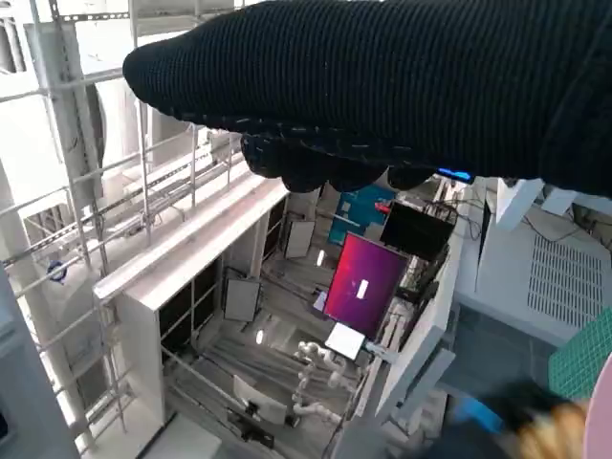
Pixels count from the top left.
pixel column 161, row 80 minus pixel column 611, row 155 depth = 25 mm
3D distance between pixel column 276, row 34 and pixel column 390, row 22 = 18 mm
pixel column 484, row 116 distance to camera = 54 mm
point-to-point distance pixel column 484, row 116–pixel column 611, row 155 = 16 mm
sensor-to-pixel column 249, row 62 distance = 64 mm
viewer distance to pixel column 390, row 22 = 57 mm
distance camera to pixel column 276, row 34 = 62 mm
